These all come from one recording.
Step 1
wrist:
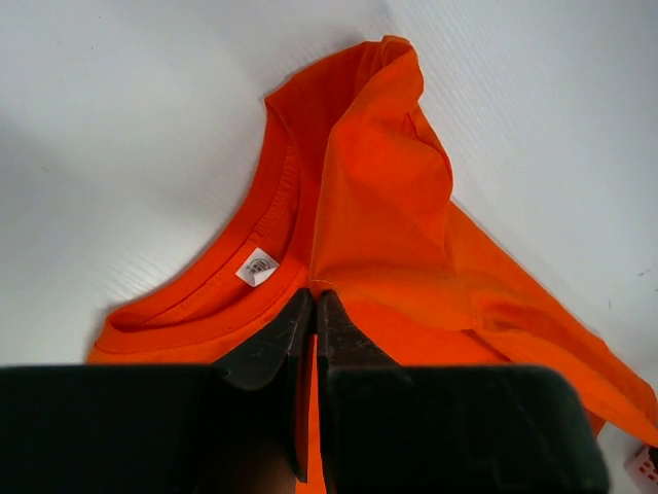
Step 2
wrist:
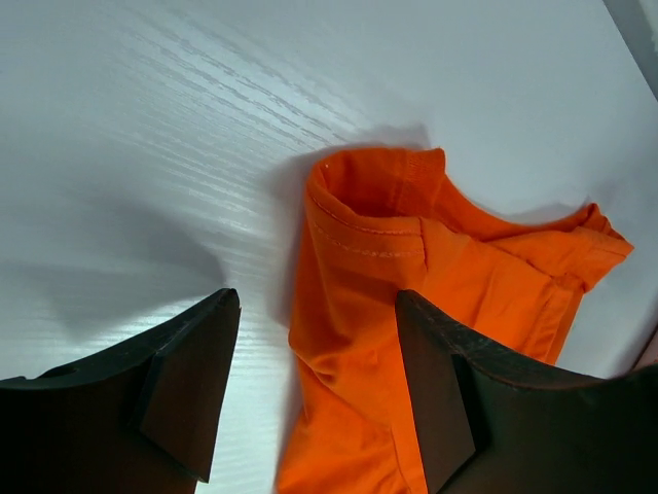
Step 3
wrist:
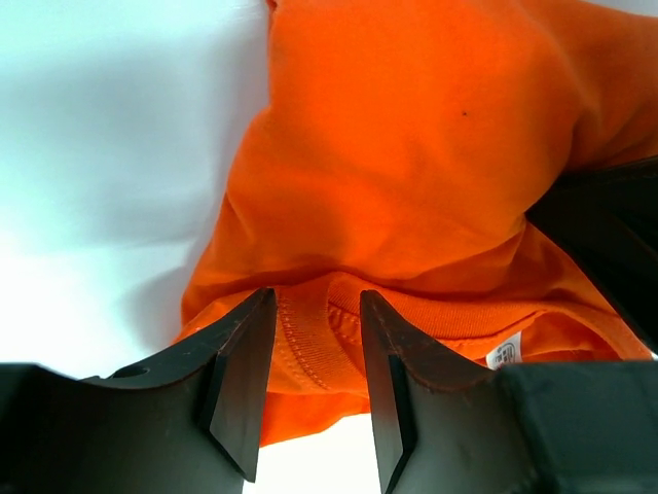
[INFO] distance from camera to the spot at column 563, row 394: 32 millimeters
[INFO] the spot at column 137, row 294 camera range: 172 millimeters
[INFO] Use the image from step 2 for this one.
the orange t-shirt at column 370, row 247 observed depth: 138 millimeters
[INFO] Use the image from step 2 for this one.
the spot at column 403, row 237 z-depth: 141 millimeters
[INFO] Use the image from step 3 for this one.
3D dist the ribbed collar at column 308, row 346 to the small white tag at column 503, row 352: 96 millimeters
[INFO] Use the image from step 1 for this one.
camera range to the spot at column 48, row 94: 217 millimeters
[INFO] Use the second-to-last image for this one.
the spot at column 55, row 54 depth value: 97 millimeters
